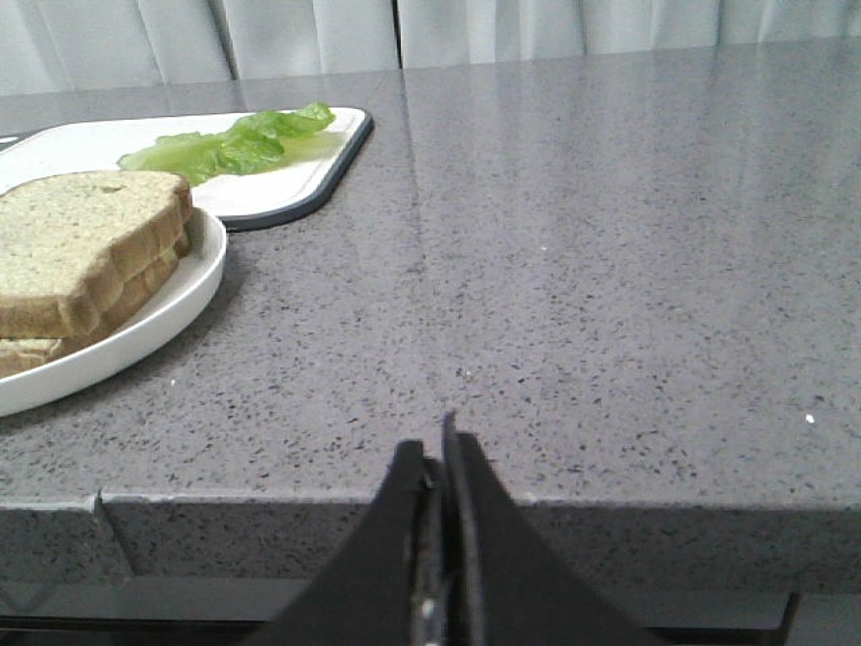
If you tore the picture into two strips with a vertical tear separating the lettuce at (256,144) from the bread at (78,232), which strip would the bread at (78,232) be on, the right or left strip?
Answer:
Left
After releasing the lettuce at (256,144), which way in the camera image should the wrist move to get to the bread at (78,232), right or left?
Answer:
Left
